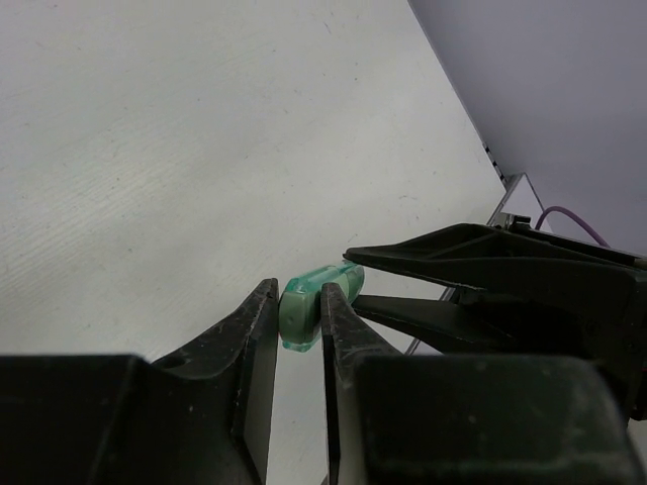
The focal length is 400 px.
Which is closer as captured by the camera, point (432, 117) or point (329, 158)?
point (329, 158)

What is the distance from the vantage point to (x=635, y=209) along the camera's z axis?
2.101 ft

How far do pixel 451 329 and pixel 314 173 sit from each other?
0.291 meters

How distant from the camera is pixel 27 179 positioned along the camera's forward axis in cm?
28.4

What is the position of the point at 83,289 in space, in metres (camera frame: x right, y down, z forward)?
(-0.175, 0.033, 0.297)

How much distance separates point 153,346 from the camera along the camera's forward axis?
12.64 inches

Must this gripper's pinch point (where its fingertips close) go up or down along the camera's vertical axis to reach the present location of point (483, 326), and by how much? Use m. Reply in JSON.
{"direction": "down", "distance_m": 0.024}

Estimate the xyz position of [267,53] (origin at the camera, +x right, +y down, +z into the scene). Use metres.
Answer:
(-0.052, -0.209, 0.426)

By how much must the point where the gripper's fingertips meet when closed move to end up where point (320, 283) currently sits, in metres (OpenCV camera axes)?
(0.007, -0.003, 0.003)

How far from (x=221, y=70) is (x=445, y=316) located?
0.323m

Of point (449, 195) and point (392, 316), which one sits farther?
point (449, 195)

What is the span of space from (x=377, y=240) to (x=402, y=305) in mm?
280

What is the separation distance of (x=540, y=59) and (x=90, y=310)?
66.6cm

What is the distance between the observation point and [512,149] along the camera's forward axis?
69.5 cm

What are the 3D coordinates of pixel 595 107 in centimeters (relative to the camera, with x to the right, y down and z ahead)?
(41.6, -20.6, 58.2)

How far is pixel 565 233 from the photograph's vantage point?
29.11 inches

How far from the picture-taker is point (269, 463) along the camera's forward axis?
14.11 inches

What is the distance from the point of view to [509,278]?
169 millimetres

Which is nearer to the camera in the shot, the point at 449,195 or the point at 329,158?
the point at 329,158

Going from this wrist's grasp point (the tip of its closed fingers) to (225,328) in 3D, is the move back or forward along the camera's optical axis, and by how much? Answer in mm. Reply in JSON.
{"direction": "back", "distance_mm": 48}

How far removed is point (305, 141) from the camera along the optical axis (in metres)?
0.441

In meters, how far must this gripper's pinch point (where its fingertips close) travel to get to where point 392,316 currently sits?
0.069

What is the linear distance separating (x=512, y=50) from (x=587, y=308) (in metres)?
0.585

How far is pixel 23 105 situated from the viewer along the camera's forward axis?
28.9 cm

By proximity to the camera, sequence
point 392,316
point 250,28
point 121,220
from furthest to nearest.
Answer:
point 250,28
point 121,220
point 392,316

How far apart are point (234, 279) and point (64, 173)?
0.161 metres

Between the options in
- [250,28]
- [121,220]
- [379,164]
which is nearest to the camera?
[121,220]
